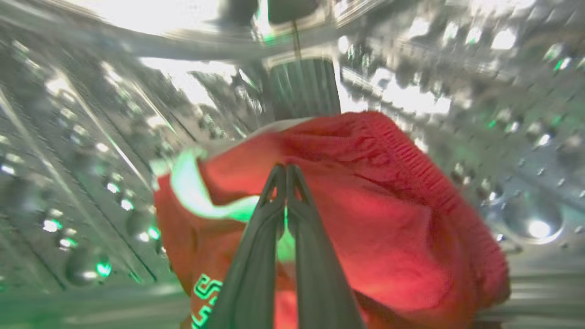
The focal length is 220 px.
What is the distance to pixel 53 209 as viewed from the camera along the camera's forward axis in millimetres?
156

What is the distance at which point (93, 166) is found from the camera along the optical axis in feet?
0.562

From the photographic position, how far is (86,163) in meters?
0.170

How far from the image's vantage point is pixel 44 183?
0.514 ft

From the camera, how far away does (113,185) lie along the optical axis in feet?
0.571

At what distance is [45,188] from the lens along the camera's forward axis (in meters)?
0.157

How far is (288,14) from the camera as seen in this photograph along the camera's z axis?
248mm

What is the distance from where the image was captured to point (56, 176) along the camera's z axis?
0.161 m
